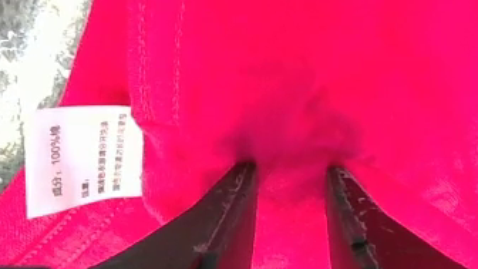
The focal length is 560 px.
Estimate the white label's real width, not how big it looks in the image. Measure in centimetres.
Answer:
2.7 cm
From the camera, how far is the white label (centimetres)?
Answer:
13.7 cm
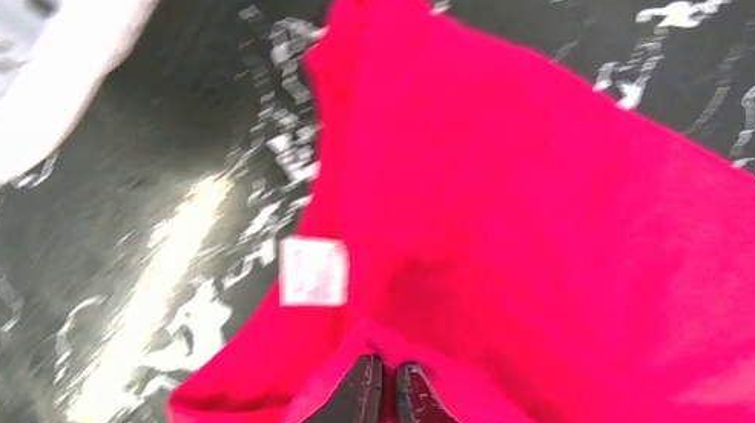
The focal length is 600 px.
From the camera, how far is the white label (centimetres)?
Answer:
23.0 cm
